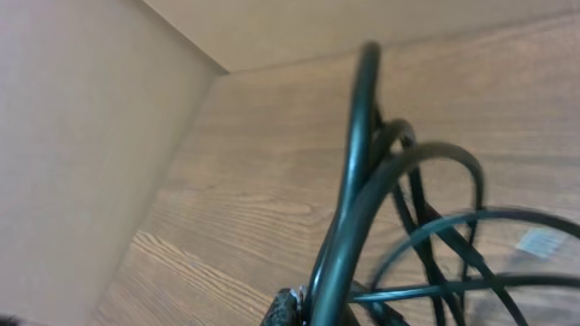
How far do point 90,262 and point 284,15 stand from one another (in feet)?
1.971

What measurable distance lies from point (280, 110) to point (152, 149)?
1.132 ft

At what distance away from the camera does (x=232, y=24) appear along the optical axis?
0.693m

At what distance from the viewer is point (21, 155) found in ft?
2.343

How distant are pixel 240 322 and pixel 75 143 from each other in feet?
1.623

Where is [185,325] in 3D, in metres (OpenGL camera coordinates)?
(-0.150, -0.236, -0.575)

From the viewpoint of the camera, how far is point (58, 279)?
75.8cm

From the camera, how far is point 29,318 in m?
0.732

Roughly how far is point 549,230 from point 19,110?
0.804 meters

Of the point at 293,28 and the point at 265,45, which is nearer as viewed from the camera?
the point at 293,28

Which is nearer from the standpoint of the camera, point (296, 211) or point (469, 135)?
point (469, 135)

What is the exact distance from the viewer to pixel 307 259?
1.544ft

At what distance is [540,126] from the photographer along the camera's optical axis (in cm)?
34.5

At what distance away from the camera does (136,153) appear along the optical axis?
33.14 inches

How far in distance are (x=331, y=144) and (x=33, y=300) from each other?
0.619 metres

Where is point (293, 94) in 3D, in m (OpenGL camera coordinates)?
(0.007, 0.116, -0.668)

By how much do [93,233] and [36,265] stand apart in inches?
4.04

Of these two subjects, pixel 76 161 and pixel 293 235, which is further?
pixel 76 161

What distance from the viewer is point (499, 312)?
0.981 feet

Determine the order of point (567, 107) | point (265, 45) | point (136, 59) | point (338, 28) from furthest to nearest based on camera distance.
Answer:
1. point (136, 59)
2. point (265, 45)
3. point (338, 28)
4. point (567, 107)

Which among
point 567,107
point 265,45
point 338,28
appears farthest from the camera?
point 265,45

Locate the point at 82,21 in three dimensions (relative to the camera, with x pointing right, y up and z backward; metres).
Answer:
(-0.385, 0.265, -0.762)

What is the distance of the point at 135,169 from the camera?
0.842 m
